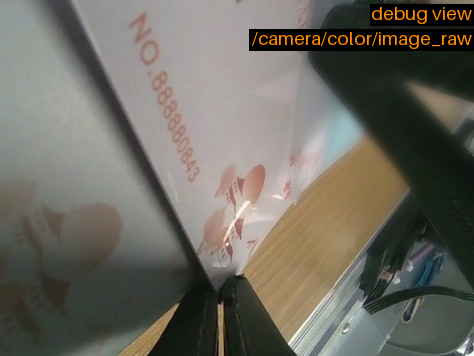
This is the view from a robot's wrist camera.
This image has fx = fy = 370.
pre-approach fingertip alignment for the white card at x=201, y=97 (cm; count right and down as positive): -0.3, -5.8
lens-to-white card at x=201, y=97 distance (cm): 5.4
